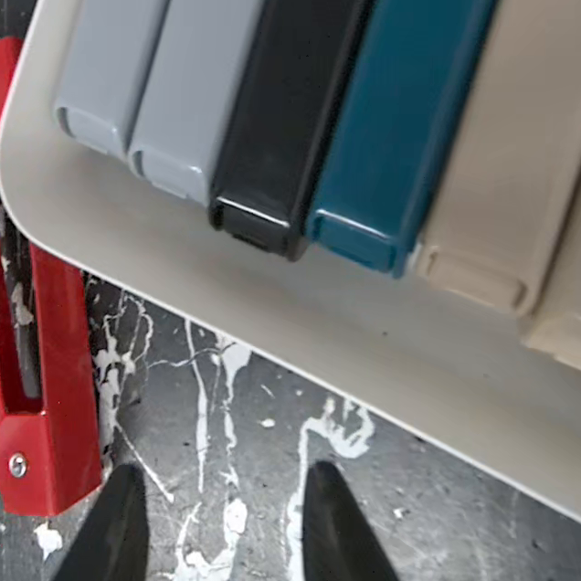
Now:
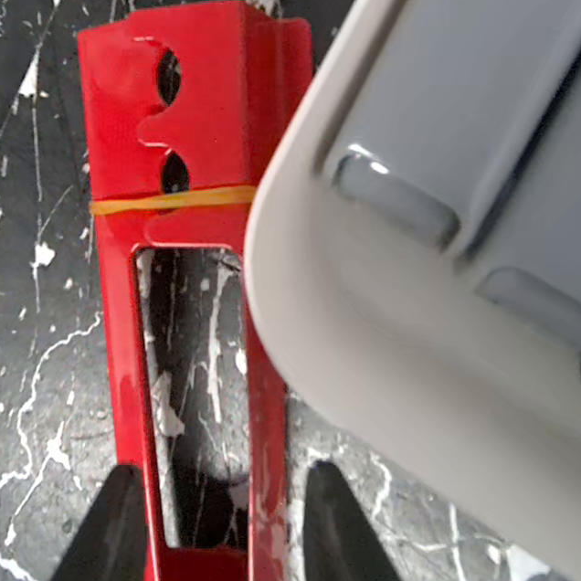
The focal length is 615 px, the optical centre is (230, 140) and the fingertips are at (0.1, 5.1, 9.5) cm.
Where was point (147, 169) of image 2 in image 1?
out of view
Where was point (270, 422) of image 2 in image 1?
[55, 284]
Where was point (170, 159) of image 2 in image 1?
out of view
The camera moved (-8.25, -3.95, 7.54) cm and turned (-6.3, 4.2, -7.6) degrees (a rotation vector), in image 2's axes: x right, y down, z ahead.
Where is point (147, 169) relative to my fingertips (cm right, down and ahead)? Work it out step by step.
In image 1: out of view, so can't triangulate
Estimated depth: about 12.5 cm
Right of the camera = (x - centre x) * depth / focal length = (147 - 230) * 12.5 / 615 = -1.7 cm
Down from the camera = (y - centre y) * depth / focal length = (169 - 140) * 12.5 / 615 = 0.6 cm
From the fingertips = (right, down, depth) - fingertips = (-1.7, 0.6, 12.5) - (0.1, 5.1, 9.5) = (-1.8, -4.5, 3.0) cm
If I closed now, would that point be between the fingertips? no
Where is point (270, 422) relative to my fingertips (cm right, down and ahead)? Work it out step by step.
In image 1: (55, 284)
Lens distortion: small
Without the rotation = (55, 284) rotated by (6.3, -4.2, 7.6) degrees = (-5, 190)
Shift in x = -5 - 270 = -275 px
Pixels from centre = -5 - 230 = -235 px
Depth = (focal length * move right - pixels from centre * move ahead) / shift = (615 * (-8.25) - (-235) * 7.54) / (-275) = (-5073.75 - (-1771.9)) / (-275) = -3301.85 / (-275) = 12.0 cm
Right of the camera: about 0.8 cm
Down from the camera: about 5.1 cm
From the fingertips = (right, down, depth) - fingertips = (0.8, 5.1, 12.0) - (0.1, 5.1, 9.5) = (0.7, 0.0, 2.5) cm
If I closed now, would that point be between the fingertips? no
